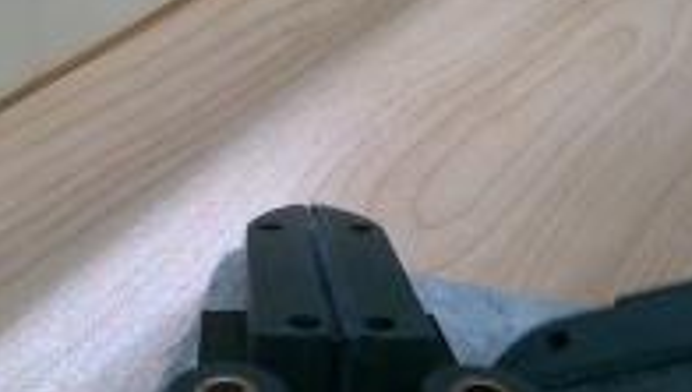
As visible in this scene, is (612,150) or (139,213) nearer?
(139,213)

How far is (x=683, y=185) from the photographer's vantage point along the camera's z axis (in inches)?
7.38

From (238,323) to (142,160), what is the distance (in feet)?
0.232

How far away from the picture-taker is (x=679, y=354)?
0.095 m

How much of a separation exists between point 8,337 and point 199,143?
2.31 inches

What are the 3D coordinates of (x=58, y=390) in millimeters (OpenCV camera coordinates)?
(-47, 32, 119)

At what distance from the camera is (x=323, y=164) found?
166 mm

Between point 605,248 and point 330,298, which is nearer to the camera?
point 330,298

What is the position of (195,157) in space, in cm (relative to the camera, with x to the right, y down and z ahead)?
(-3.2, -0.8, 15.9)

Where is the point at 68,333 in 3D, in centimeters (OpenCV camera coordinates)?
(-4.8, 2.4, 12.6)

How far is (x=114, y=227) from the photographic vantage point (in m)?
0.143

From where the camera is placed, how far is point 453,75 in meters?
0.196

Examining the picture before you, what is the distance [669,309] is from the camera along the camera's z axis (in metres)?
0.099

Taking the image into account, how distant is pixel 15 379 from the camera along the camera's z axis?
0.119 metres

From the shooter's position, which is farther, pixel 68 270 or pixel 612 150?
pixel 612 150

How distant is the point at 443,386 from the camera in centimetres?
7.3

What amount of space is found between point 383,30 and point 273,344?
0.449 ft

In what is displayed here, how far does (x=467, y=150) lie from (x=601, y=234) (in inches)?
1.31

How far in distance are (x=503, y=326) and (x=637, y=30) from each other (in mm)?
133

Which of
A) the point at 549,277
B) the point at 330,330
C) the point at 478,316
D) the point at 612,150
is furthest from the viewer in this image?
the point at 612,150

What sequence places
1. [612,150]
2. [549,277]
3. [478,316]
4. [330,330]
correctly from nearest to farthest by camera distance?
[330,330]
[478,316]
[549,277]
[612,150]

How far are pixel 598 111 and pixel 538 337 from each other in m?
0.124

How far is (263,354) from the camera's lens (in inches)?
3.10
